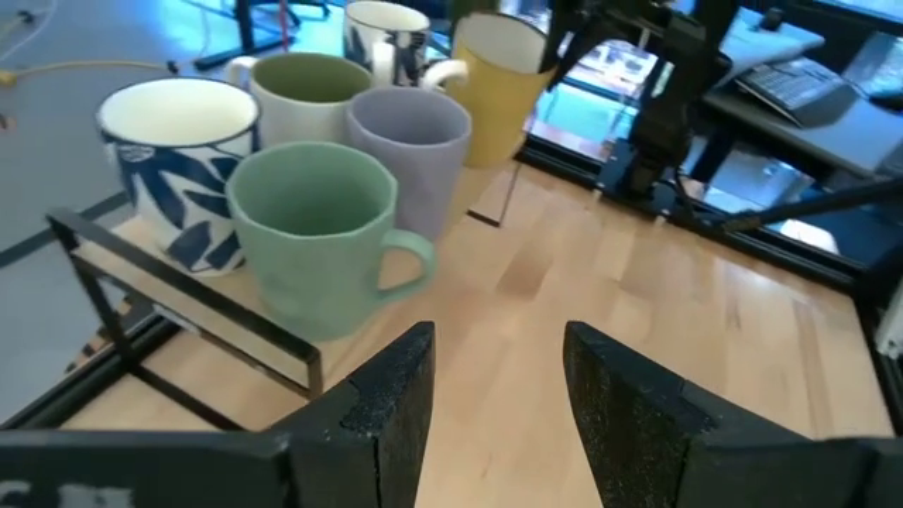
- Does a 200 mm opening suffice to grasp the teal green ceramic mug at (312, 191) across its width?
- yes
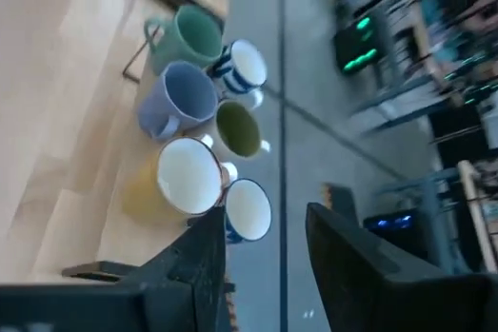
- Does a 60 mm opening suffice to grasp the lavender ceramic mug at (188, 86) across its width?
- no
